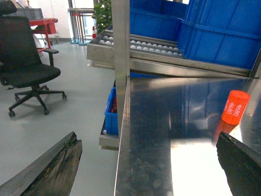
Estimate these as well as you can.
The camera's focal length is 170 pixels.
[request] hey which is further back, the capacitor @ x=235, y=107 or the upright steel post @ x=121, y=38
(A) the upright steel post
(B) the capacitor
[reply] A
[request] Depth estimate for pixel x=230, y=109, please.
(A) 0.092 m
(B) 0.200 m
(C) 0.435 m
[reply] C
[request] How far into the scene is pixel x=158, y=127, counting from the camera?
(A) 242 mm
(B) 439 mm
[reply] B
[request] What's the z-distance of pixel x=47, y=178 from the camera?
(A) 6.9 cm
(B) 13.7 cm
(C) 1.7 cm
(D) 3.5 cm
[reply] A
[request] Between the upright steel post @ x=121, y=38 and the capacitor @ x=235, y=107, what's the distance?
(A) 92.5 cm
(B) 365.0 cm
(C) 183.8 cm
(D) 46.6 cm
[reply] D
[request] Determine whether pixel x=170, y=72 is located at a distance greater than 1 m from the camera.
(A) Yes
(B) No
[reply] B
